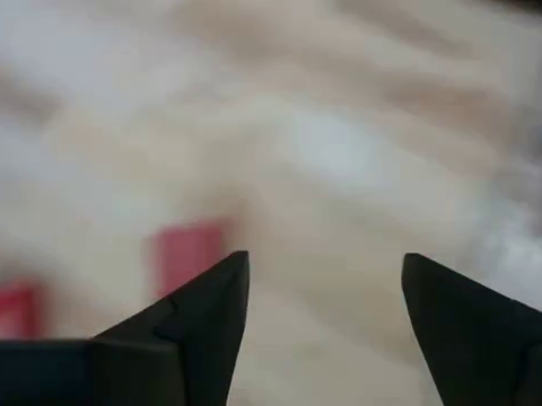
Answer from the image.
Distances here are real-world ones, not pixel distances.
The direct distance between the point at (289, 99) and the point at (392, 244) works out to 4.9 inches.
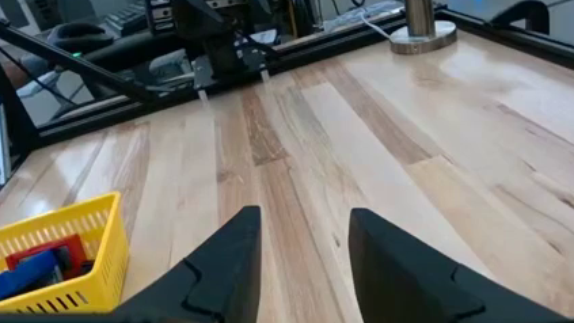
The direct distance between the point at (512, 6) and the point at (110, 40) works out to 34.5 inches.
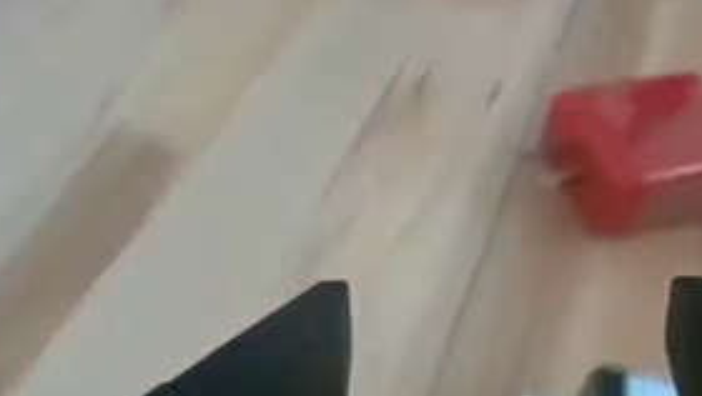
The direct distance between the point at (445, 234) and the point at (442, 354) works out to 1.7 inches.
